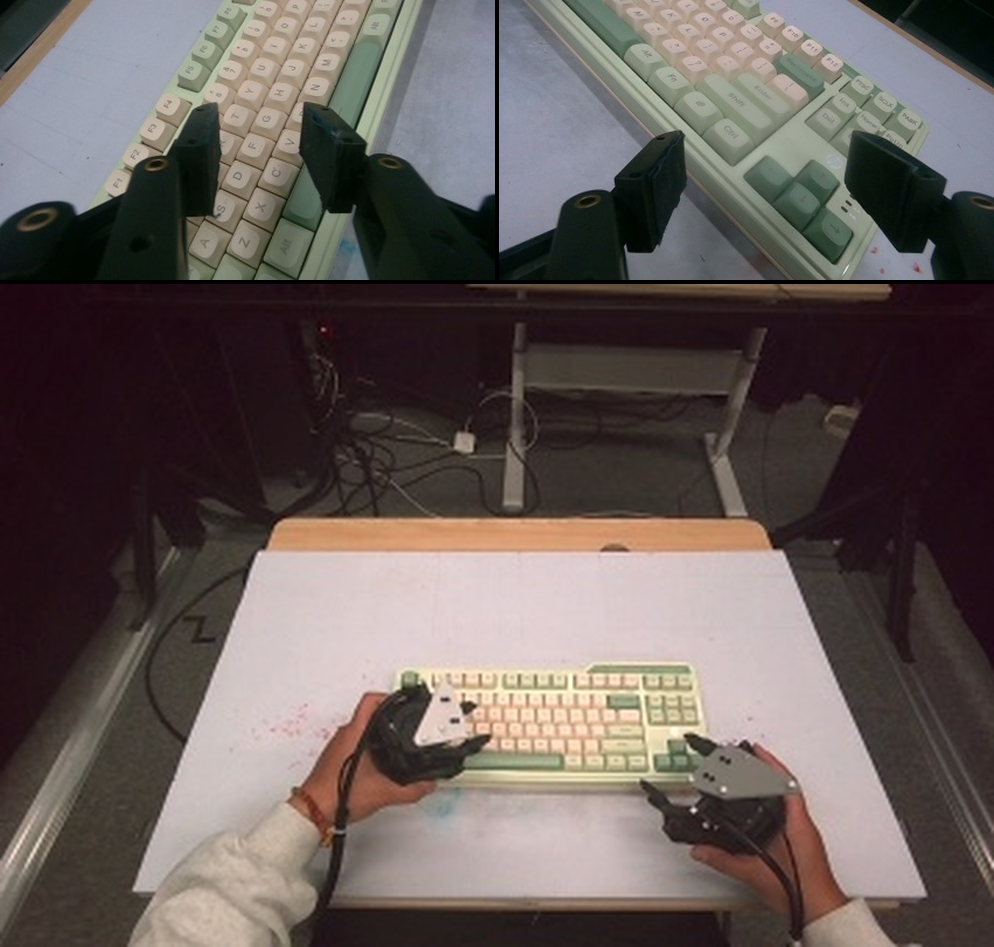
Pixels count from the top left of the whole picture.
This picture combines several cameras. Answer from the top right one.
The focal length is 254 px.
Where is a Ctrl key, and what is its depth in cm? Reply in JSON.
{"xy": [729, 140], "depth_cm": 12.8}
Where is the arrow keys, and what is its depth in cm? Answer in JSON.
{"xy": [803, 198], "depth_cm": 11.9}
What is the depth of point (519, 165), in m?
0.120
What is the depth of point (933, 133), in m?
0.239
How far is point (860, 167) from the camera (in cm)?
9.2
